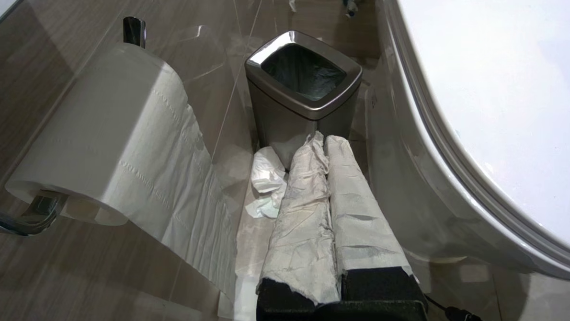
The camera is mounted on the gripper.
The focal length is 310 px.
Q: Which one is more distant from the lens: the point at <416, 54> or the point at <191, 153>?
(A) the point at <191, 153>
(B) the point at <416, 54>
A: B
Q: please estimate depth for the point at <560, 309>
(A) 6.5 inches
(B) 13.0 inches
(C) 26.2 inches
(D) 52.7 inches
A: C
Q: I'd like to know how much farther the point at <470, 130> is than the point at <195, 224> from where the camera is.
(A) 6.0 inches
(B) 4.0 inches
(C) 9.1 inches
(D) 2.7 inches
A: D
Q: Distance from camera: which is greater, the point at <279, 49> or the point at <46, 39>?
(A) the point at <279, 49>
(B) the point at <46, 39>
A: A
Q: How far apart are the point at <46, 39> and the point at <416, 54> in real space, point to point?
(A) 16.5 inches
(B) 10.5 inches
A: A
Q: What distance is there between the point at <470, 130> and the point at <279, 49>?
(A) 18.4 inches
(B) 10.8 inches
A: A
